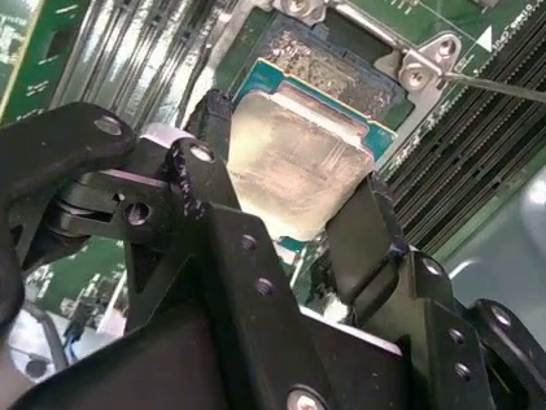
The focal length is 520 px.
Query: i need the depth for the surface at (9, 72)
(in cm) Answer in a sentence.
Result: The camera depth at the surface at (9, 72) is 17.0 cm.
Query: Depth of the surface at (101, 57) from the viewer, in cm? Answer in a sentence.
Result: In camera coordinates, the surface at (101, 57) has a depth of 16.5 cm.
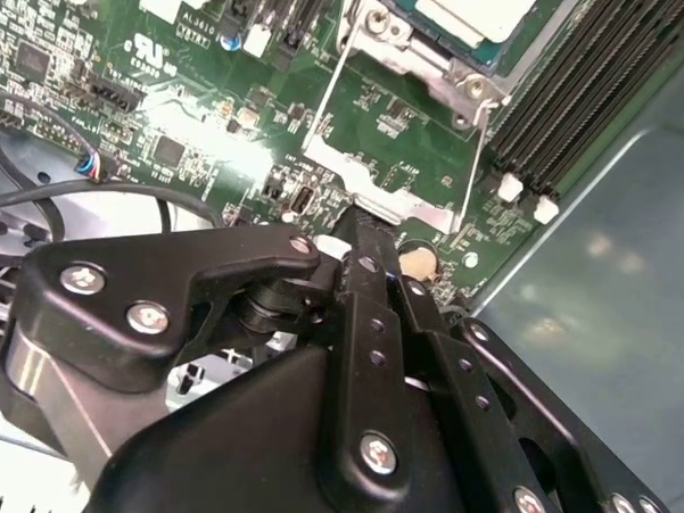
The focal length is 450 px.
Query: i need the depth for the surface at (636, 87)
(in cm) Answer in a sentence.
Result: The camera depth at the surface at (636, 87) is 18.3 cm.
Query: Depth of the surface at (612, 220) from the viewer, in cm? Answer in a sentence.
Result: In camera coordinates, the surface at (612, 220) has a depth of 18.1 cm.
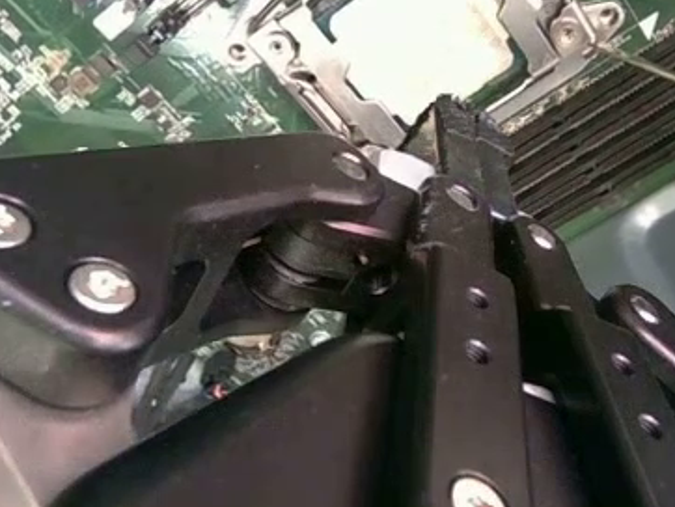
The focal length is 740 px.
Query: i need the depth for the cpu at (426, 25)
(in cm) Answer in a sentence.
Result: The camera depth at the cpu at (426, 25) is 20.2 cm.
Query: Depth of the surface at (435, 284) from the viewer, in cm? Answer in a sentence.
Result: In camera coordinates, the surface at (435, 284) has a depth of 9.1 cm.
